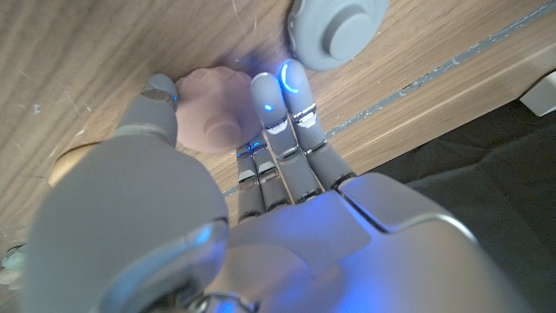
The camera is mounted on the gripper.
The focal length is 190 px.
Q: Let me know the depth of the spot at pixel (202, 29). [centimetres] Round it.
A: 10
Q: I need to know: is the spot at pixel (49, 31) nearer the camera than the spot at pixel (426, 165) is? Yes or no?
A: Yes.
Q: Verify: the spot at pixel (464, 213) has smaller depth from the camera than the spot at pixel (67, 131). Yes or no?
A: No.
